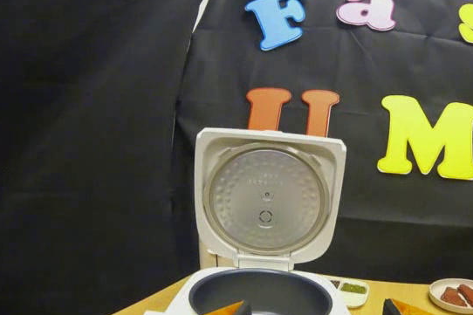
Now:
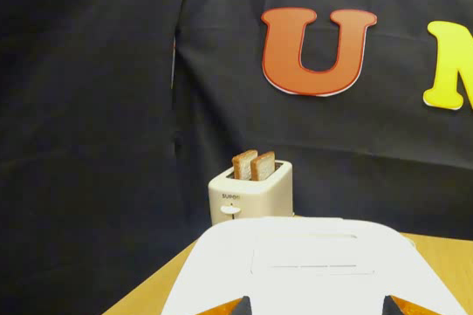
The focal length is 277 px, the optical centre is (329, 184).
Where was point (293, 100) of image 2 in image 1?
hidden
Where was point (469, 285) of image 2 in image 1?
out of view
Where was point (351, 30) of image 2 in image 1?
[318, 109]
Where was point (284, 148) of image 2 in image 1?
hidden
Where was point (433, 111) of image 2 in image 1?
[386, 176]
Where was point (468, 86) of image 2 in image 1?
[416, 153]
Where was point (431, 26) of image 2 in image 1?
[385, 101]
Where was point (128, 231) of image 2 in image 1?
[125, 270]
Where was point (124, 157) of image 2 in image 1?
[127, 206]
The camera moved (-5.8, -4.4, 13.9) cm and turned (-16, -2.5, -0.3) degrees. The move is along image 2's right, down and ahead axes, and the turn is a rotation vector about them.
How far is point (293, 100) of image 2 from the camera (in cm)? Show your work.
In image 1: hidden, so can't triangulate
Estimated depth ~ 70.3 cm
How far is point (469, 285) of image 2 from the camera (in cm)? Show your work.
In image 1: out of view, so can't triangulate
Estimated depth ~ 46.7 cm
